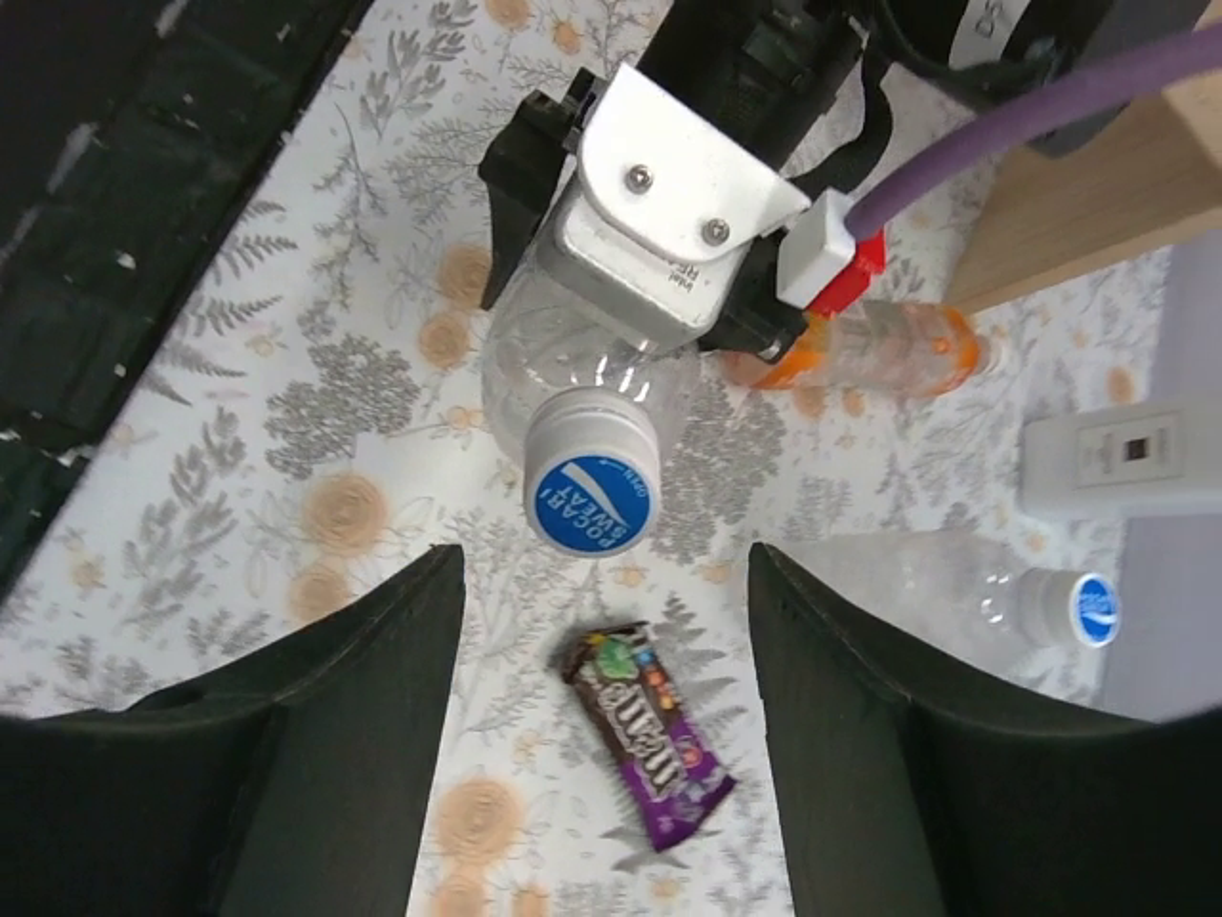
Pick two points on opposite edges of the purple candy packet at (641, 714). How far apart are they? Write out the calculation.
Real size ≈ 12.7 cm
Edges: (597, 630), (699, 825)
Size in pixels = √((699 − 597)² + (825 − 630)²) = 220 px
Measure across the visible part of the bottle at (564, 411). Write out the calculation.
Real size ≈ 5.6 cm
Edges: (481, 386), (673, 445)
Size in pixels = √((673 − 481)² + (445 − 386)²) = 201 px
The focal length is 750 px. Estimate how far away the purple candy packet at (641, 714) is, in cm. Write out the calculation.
Depth = focal length × real size ÷ size in pixels = 750 × 12.7 ÷ 220 = 43.3 cm
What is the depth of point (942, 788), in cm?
6.1
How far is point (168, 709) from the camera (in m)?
0.069
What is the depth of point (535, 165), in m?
0.210
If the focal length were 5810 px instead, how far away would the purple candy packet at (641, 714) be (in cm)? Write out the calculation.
Depth = focal length × real size ÷ size in pixels = 5810 × 12.7 ÷ 220 = 335.4 cm
